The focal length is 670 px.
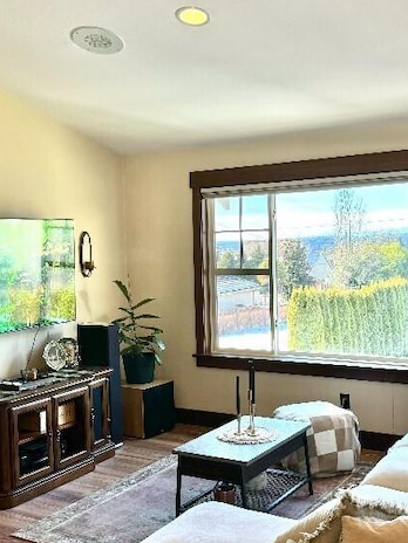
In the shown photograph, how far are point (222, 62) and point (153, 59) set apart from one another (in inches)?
16.9

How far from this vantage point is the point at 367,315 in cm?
526

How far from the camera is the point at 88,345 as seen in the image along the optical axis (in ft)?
17.5

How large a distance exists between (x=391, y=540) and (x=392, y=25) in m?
2.71

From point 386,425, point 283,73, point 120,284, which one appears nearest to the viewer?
point 283,73

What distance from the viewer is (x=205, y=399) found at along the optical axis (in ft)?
19.5

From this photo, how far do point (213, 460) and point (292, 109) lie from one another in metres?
2.61

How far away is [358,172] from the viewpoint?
16.9 feet

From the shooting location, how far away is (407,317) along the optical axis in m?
5.10

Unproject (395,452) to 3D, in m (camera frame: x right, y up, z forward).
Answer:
(1.03, -0.97, 3.60)

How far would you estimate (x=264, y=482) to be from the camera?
14.2 feet

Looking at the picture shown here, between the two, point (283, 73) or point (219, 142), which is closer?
point (283, 73)

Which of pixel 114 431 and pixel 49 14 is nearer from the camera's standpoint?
pixel 49 14

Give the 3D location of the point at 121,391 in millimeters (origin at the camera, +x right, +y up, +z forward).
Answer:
(-665, -967, 5363)

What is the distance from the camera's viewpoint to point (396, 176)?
5025 mm

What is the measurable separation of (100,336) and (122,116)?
5.67 feet

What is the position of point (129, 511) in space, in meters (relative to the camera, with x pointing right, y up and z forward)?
(-0.44, -1.43, 3.94)

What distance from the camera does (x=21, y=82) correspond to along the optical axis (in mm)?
4743

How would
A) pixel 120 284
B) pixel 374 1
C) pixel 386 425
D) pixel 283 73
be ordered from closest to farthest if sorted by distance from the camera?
pixel 374 1 → pixel 283 73 → pixel 386 425 → pixel 120 284

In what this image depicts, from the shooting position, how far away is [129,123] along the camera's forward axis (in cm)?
541

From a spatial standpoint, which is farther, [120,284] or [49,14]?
[120,284]

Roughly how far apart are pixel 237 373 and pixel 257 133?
199cm

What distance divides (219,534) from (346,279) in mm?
3169
